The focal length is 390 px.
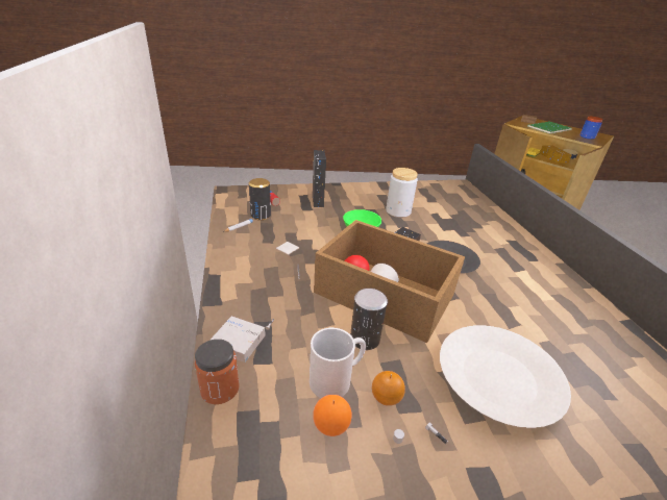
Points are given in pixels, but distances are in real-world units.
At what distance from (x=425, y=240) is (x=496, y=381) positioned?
536mm

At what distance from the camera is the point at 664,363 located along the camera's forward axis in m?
0.85

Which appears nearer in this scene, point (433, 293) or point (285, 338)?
point (285, 338)

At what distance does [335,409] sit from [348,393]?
102 millimetres

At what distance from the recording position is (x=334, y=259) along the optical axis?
0.89 meters

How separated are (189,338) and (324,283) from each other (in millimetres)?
884

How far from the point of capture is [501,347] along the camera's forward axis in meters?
0.85

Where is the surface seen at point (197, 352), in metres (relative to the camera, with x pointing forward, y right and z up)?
(0.666, -0.233, -0.176)

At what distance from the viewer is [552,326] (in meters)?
0.93

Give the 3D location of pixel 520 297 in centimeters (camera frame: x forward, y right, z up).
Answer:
(101.2, 48.7, -12.3)

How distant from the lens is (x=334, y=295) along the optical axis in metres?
0.94

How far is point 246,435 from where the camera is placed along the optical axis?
65.6 cm

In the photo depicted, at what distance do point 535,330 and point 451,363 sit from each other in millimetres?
260

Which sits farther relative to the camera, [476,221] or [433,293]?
[476,221]

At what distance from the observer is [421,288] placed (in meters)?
1.01

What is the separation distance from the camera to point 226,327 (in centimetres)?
82.4

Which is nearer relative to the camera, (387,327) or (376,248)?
(387,327)
